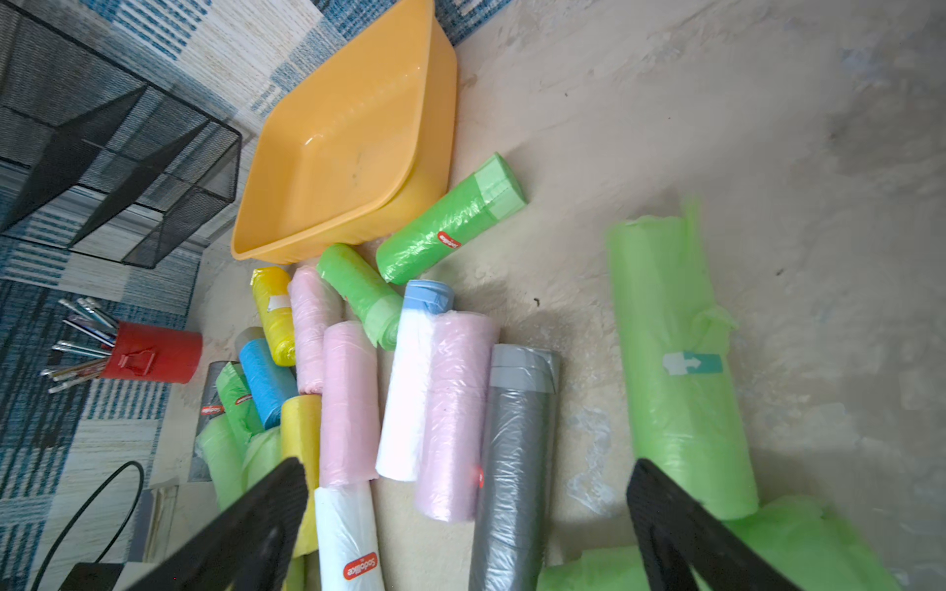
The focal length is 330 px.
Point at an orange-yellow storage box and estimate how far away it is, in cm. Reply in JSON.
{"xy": [327, 225], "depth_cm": 33.2}
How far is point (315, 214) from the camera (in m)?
0.497
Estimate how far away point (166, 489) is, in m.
0.530
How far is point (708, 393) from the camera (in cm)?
15.7
